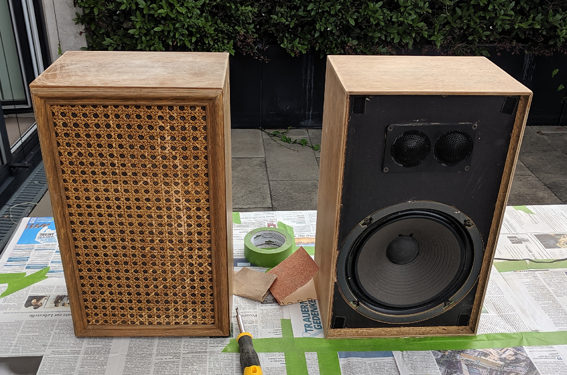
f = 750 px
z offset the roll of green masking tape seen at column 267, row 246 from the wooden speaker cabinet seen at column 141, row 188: 0.38 meters
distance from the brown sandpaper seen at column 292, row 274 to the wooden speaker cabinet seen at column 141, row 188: 0.39 meters
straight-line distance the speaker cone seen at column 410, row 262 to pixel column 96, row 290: 0.59 meters
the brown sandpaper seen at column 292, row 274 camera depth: 1.54 meters
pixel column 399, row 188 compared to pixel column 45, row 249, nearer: pixel column 399, row 188
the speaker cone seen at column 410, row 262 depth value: 1.42 meters
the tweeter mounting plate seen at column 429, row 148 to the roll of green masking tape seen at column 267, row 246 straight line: 0.53 meters
